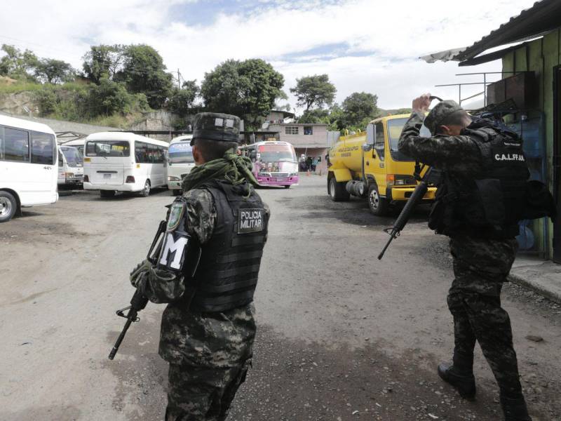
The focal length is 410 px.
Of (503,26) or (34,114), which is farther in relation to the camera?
(34,114)

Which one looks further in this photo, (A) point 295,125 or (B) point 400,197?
(A) point 295,125

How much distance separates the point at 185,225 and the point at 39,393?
2.06 metres

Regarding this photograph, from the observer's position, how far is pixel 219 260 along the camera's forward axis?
1.76 meters

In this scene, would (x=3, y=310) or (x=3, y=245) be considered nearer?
(x=3, y=310)

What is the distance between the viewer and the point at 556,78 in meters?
5.25

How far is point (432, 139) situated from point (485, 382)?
1.77 m

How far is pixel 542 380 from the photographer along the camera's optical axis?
2875 mm

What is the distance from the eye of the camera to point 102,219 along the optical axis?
9.91 meters

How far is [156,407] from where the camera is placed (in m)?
2.62

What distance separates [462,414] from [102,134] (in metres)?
14.6

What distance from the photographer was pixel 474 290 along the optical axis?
8.23ft

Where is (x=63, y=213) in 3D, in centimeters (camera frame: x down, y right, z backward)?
(8, -574, -1075)

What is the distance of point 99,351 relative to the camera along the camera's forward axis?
3.38 metres

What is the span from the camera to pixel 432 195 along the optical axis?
8.38 m

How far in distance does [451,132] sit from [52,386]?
3.23 meters

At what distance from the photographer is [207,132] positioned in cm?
191

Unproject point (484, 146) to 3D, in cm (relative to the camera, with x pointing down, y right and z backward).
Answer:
(-38, 122, -242)

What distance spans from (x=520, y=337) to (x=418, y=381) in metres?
1.28

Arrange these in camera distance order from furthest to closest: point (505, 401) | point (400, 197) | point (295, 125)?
point (295, 125) → point (400, 197) → point (505, 401)

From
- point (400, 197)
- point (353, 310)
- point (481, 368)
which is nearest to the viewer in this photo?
point (481, 368)

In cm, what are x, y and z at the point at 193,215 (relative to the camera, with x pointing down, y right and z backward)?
(2, -35, -166)

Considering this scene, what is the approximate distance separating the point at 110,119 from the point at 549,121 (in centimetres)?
4154
